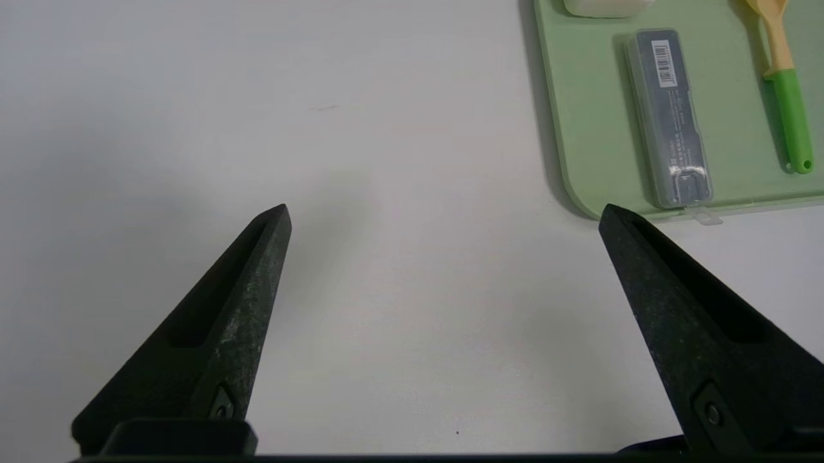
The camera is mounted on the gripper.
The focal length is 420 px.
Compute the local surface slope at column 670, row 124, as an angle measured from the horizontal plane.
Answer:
3°
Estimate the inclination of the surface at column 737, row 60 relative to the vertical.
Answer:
89°
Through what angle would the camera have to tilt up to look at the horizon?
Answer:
80°
